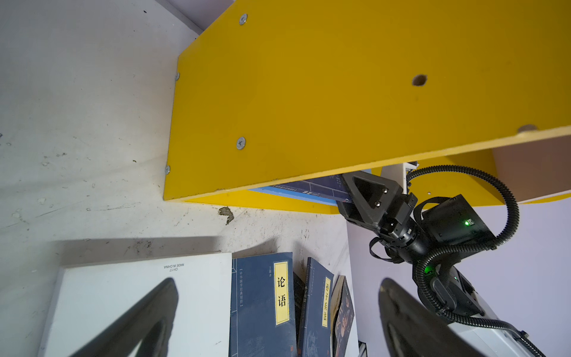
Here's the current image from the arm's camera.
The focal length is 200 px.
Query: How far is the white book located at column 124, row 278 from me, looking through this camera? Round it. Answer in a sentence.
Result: That's 19 centimetres.
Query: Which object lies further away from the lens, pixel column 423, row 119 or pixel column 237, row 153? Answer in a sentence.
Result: The more distant is pixel column 237, row 153.
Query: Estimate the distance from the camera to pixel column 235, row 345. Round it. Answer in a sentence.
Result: It's 28 centimetres away.
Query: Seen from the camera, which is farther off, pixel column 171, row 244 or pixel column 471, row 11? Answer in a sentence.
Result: It's pixel column 171, row 244.
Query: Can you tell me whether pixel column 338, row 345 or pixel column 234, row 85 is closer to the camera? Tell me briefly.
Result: pixel column 234, row 85
